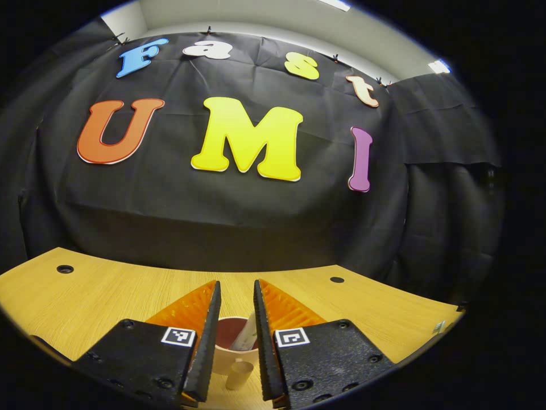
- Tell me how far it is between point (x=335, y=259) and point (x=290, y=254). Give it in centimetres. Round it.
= 23
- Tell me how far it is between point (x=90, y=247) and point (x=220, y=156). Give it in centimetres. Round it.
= 47
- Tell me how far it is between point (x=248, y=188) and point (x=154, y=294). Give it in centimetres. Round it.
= 37
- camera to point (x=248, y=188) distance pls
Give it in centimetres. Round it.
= 48
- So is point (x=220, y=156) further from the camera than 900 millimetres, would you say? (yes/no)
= No
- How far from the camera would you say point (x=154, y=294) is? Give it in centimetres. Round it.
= 26
